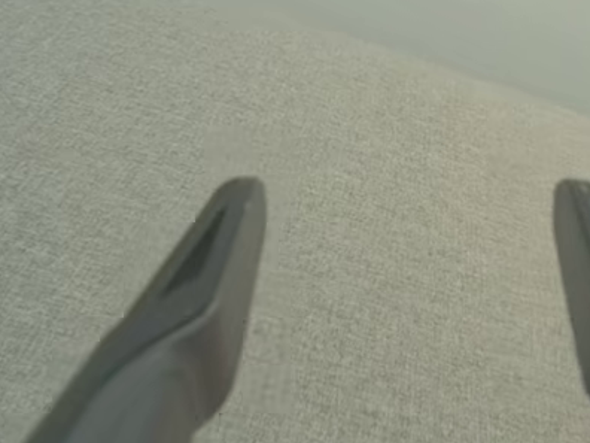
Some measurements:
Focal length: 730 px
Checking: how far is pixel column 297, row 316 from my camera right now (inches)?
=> 10.2 in.
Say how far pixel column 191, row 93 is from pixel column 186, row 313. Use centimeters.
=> 28.6 cm.
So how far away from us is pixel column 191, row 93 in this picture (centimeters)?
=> 35.6 cm.
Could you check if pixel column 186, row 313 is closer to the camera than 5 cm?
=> No.
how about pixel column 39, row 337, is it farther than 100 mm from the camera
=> Yes.
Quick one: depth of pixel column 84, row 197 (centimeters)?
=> 28.5 cm.
